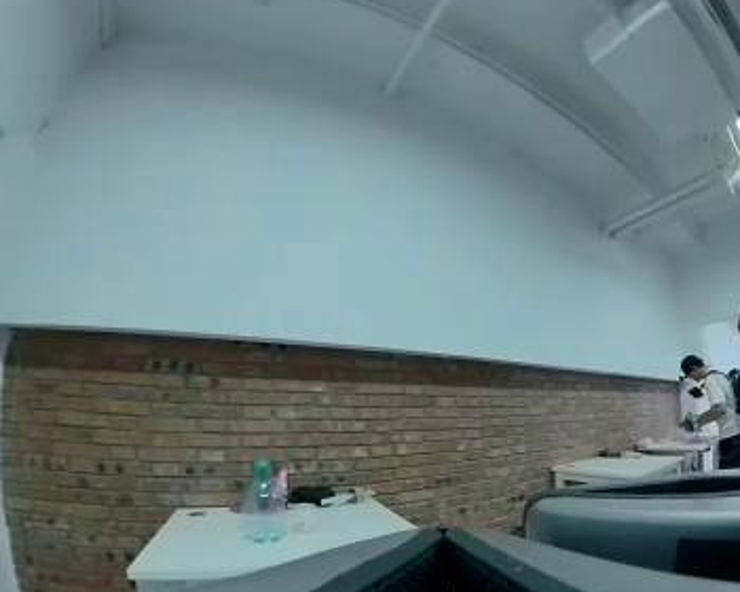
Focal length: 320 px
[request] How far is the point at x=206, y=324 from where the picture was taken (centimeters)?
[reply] 121.9 cm.
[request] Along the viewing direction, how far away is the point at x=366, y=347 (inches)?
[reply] Roughly 55.4 in.
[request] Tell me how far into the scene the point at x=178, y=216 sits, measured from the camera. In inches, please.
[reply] 52.5 in from the camera.
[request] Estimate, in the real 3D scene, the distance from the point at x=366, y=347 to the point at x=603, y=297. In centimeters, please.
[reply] Around 212.7 cm.
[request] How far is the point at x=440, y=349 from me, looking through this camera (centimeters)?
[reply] 151.8 cm or so.
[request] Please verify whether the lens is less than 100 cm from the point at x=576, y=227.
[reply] no
